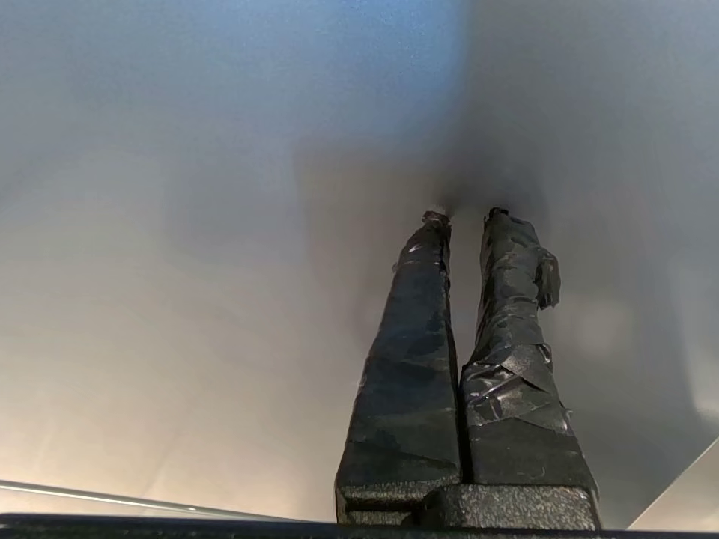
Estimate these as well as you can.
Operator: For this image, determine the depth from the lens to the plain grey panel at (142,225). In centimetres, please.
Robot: ~15.4 cm
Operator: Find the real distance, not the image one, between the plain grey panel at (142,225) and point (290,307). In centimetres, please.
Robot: ~5.3 cm
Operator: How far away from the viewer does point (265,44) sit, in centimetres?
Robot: ~10.6 cm
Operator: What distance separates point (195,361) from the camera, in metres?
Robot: ~0.208 m
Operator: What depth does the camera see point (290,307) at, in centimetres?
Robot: ~17.3 cm
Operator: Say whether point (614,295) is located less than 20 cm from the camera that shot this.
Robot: yes
